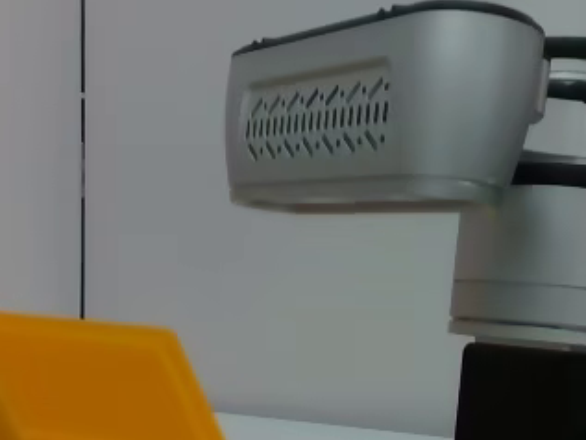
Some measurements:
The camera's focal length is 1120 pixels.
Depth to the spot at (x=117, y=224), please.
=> 90.1 cm
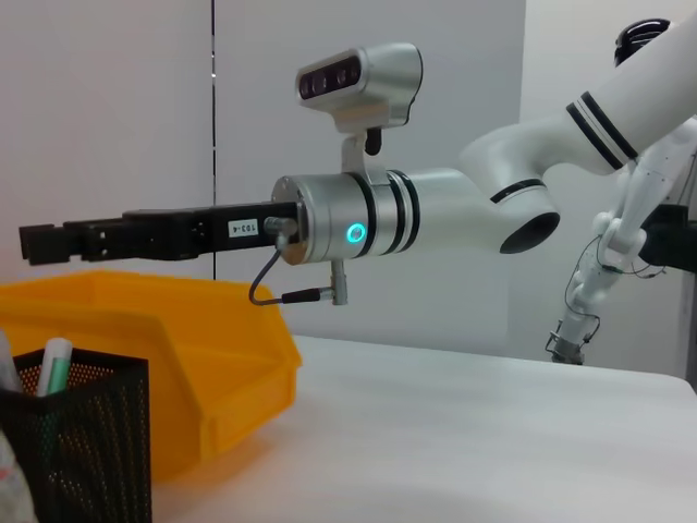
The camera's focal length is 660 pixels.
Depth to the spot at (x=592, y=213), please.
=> 239.6 cm
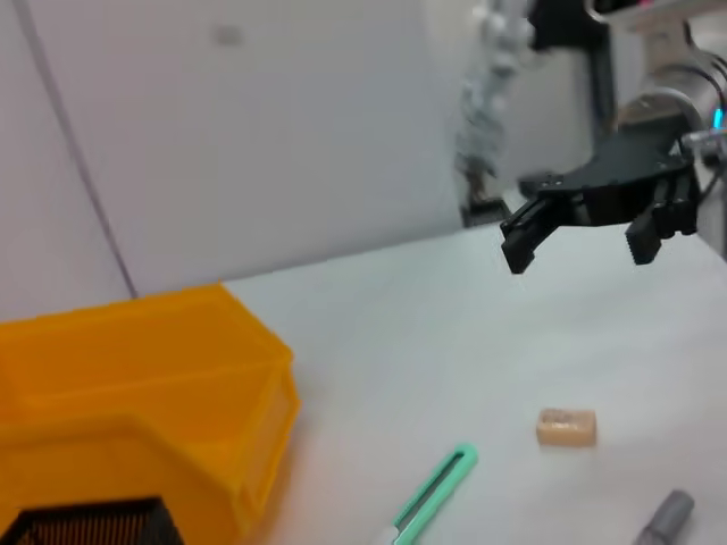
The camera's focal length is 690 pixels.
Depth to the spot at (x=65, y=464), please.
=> 36.6 cm
